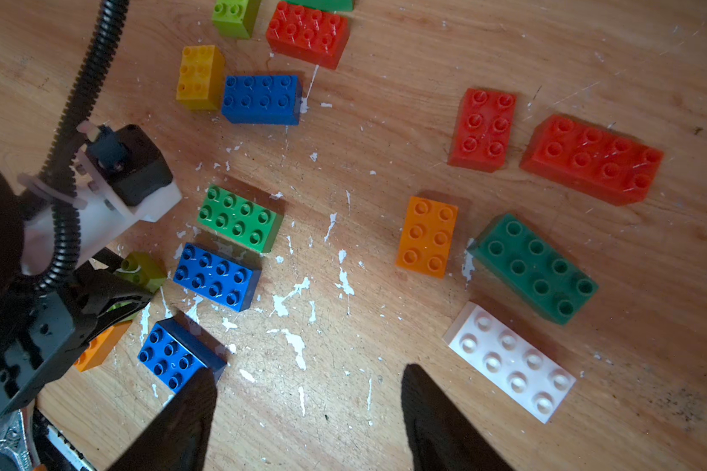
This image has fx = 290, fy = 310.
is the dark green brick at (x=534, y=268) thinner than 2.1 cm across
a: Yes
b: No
b

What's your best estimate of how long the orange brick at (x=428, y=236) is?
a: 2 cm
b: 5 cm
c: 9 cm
b

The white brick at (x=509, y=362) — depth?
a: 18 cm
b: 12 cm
a

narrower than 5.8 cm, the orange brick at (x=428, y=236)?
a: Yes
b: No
a

